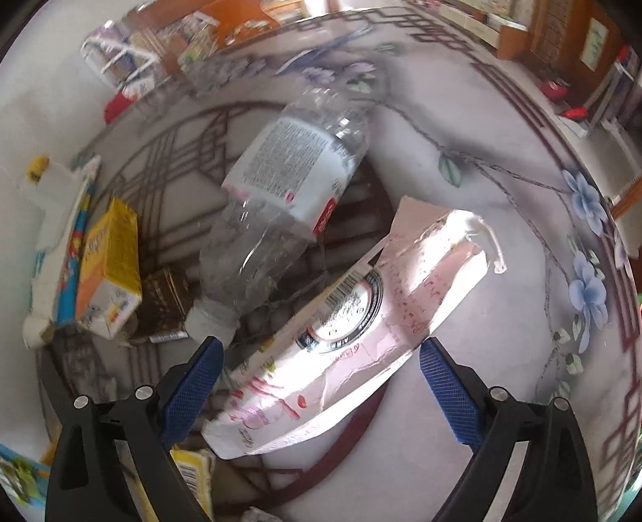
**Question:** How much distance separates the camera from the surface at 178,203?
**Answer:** Roughly 21.1 centimetres from the viewpoint.

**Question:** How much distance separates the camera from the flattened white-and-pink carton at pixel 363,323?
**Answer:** Roughly 10.4 centimetres from the viewpoint.

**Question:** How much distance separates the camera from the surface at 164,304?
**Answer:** Roughly 15.6 centimetres from the viewpoint.

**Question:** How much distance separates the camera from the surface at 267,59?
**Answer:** Roughly 27.7 centimetres from the viewpoint.

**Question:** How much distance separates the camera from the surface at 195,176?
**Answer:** Roughly 21.7 centimetres from the viewpoint.

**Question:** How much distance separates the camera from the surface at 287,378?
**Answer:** Roughly 9.7 centimetres from the viewpoint.

